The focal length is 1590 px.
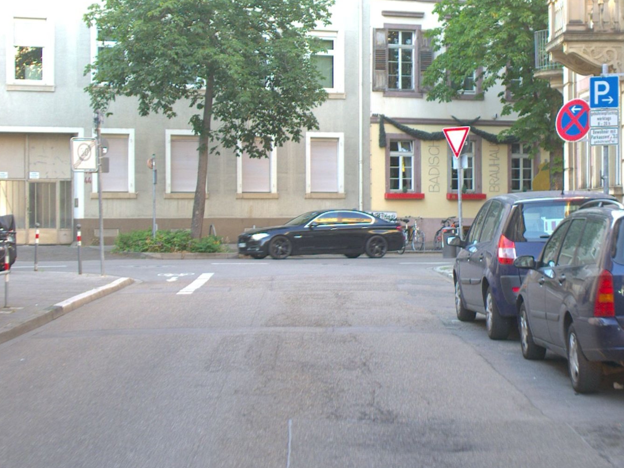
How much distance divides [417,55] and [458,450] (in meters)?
47.5

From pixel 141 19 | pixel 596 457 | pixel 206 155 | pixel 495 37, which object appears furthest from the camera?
pixel 206 155

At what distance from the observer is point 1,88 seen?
167 ft

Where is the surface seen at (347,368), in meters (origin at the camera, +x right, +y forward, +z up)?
(0.32, 14.63, -1.23)

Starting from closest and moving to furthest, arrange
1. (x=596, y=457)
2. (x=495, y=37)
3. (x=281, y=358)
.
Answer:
(x=596, y=457)
(x=281, y=358)
(x=495, y=37)

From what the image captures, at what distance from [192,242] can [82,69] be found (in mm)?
8619

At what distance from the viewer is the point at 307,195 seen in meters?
54.9

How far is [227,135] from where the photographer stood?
176 ft

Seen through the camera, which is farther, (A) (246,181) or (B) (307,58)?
(A) (246,181)

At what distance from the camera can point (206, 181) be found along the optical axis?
176ft

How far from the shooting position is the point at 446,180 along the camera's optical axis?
56.9 metres

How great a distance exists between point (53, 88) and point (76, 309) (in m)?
29.7

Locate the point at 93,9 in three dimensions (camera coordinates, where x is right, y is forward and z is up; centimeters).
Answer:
(-715, 5204, 728)

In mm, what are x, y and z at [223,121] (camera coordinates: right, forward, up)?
(-2655, 47731, 3332)

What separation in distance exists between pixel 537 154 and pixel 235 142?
11.8 metres

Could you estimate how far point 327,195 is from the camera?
55.2m

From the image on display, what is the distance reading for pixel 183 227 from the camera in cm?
5323

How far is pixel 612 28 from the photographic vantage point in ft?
91.8

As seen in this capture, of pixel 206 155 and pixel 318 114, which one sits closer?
pixel 318 114

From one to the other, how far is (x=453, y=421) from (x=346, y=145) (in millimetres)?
44558

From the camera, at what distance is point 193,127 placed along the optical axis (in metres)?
53.3

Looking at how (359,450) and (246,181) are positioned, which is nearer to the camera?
(359,450)

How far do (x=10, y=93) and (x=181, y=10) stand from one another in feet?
27.0
